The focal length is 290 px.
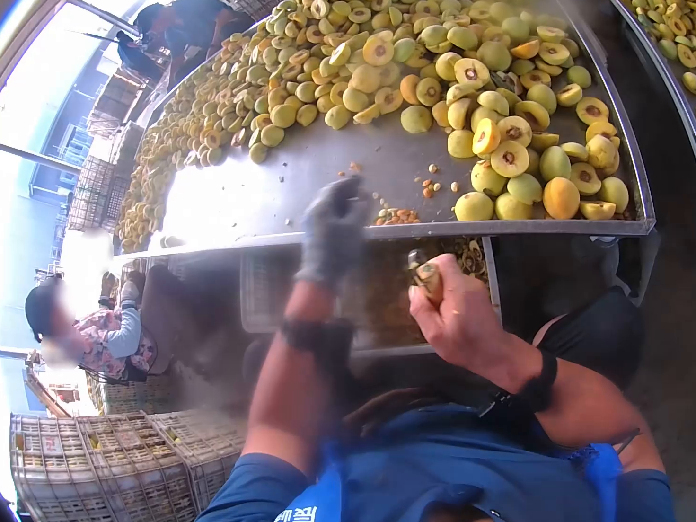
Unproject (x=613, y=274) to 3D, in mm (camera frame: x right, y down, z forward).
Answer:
(643, 28, 488)

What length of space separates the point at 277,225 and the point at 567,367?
61.3 cm

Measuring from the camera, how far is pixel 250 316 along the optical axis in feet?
2.905

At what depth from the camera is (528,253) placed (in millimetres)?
681

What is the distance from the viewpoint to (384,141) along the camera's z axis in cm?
54.7

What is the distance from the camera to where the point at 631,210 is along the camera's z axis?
0.956 ft

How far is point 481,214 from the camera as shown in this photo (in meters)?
0.429

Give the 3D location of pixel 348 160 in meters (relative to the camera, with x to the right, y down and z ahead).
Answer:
(-0.002, -0.207, 0.576)

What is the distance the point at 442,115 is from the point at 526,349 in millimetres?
415

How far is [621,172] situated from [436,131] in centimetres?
35.9

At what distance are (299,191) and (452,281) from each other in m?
0.447

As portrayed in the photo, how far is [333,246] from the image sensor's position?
1.144ft

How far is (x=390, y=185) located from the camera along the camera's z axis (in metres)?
0.520

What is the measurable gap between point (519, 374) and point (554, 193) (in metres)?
0.259

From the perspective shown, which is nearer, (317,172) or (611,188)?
(611,188)

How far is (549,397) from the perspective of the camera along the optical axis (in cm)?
23.4

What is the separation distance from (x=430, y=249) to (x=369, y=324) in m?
0.252

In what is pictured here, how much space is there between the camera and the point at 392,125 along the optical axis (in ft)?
1.813

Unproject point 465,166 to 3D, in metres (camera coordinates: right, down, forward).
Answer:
(0.200, -0.166, 0.456)
